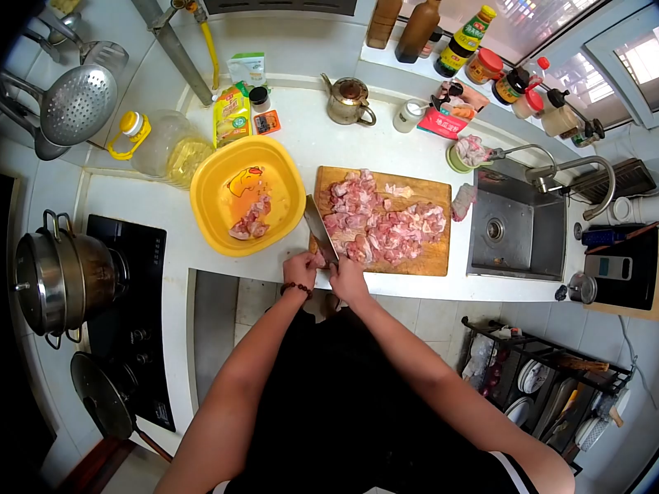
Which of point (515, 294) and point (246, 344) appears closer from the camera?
point (246, 344)

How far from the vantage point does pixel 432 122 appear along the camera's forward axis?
63.7 centimetres

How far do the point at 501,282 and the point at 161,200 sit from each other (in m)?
1.134

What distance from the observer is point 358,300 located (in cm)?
50.3

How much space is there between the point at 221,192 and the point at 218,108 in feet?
0.903

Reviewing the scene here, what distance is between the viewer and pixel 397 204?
2.179 feet

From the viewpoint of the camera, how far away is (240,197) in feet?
2.155

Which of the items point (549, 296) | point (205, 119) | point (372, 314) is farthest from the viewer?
point (549, 296)

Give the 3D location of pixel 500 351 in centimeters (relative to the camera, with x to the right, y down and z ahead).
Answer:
(98.3, 62.7, 113.8)

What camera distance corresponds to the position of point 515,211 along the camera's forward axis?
0.933 metres

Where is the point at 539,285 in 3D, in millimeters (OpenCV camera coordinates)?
(796, 154, 711)

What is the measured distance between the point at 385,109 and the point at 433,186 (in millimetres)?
281

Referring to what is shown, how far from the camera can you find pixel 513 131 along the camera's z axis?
0.631 metres

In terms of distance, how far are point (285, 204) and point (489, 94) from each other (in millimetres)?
694

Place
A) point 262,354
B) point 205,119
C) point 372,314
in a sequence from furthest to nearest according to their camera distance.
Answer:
point 205,119, point 372,314, point 262,354

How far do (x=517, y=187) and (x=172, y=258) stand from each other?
4.411 ft

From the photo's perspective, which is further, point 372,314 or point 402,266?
point 402,266

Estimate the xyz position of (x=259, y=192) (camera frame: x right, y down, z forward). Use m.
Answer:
(-0.191, -0.145, 0.659)

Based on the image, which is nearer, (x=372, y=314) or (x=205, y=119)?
(x=372, y=314)

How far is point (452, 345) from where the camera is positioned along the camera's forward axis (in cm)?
151.0

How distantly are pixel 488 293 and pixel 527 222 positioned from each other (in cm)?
55.5

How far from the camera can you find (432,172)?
2.299ft

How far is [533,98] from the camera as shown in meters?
0.447
